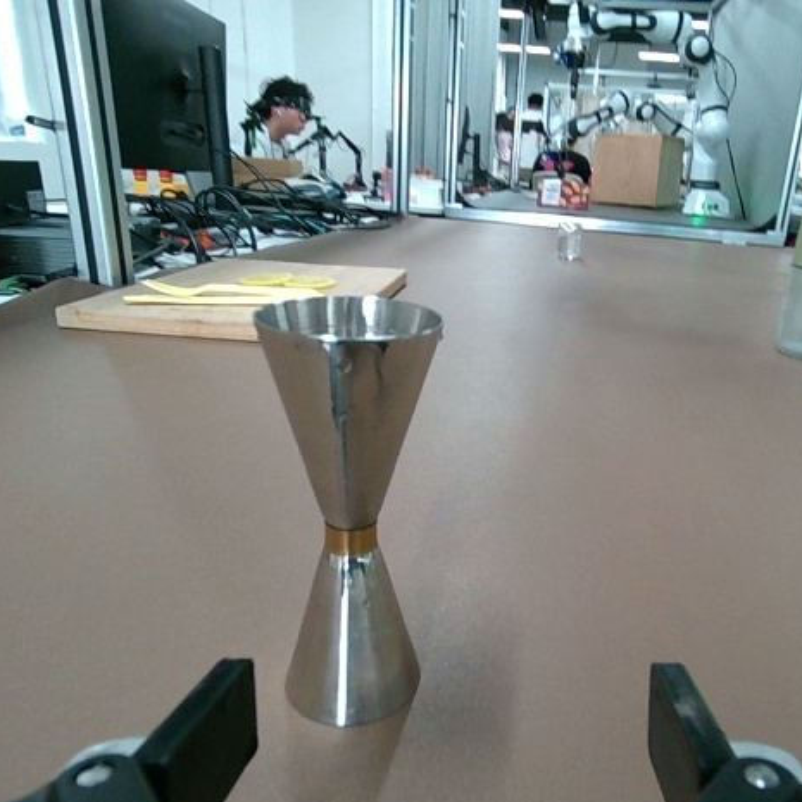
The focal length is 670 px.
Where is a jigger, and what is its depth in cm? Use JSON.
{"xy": [347, 357], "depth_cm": 14.5}
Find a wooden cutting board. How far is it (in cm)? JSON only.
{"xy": [106, 311], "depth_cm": 56.6}
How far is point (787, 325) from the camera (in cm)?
65.7
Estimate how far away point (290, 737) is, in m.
0.185
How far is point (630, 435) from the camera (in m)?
0.417
